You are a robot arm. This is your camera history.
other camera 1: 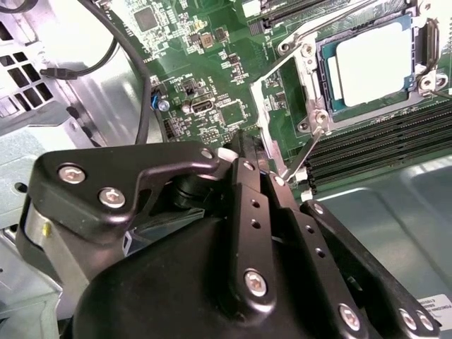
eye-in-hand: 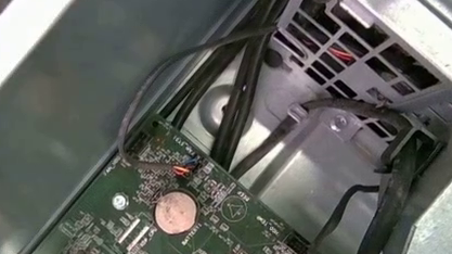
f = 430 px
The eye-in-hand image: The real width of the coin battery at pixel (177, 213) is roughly 1.9 centimetres.
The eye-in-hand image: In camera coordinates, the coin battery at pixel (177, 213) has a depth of 20.2 centimetres.
